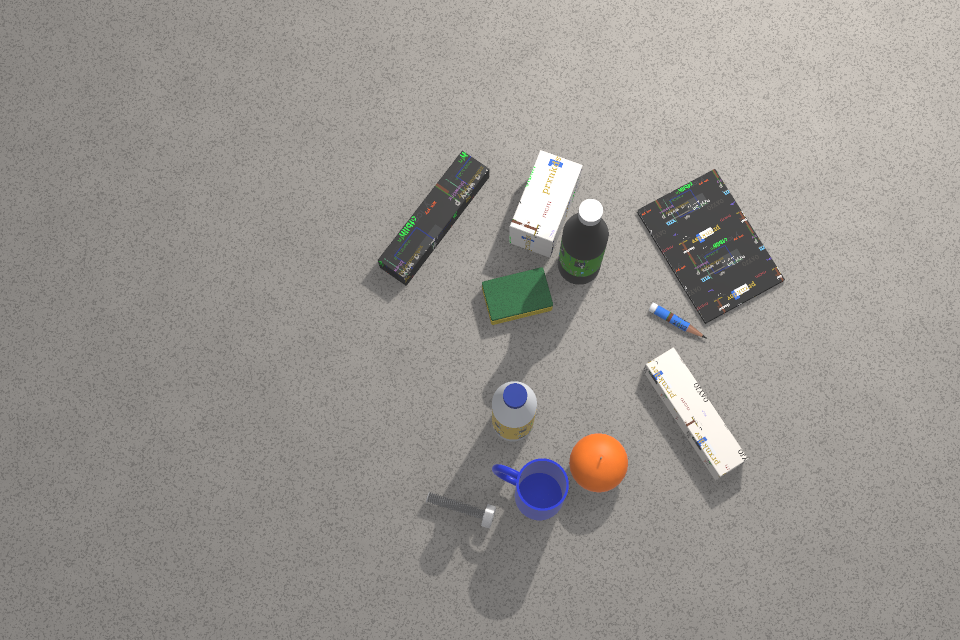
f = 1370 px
Measured from the camera, the box at x=694, y=414 is 1.8 meters away.
By my estimate, the point at x=111, y=252 is 1.9 meters from the camera.
The distance between the camera and the marker at x=674, y=319 comes out to 1.9 meters.
Along the camera's viewing axis, the bolt at x=464, y=508 is 1.8 meters out.
